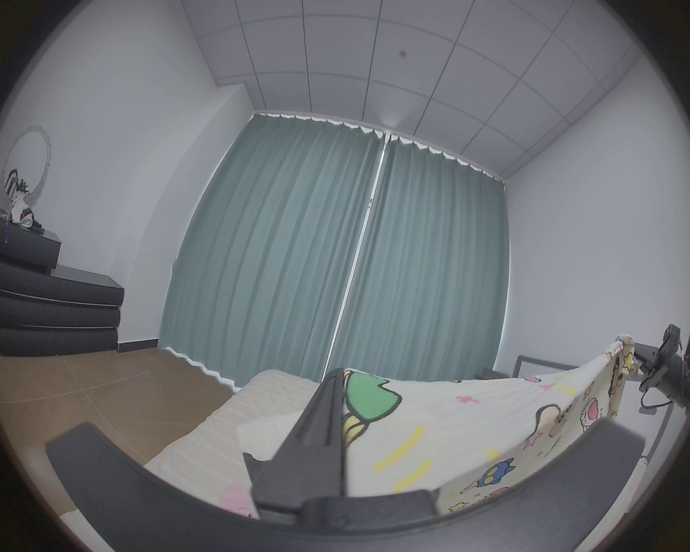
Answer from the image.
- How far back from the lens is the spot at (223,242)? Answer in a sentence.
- The spot at (223,242) appears at a camera distance of 1.50 meters.
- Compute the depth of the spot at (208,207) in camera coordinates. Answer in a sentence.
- The depth of the spot at (208,207) is 1.55 meters.
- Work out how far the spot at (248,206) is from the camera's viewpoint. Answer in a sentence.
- The z-distance from the camera to the spot at (248,206) is 1.56 meters.
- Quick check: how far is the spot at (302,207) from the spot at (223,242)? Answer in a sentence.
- The distance from the spot at (302,207) to the spot at (223,242) is 0.79 meters.
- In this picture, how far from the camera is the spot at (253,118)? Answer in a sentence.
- From the lens, the spot at (253,118) is about 1.77 meters away.
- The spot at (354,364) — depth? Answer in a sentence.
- Relative to the camera, the spot at (354,364) sits at a depth of 1.37 meters.
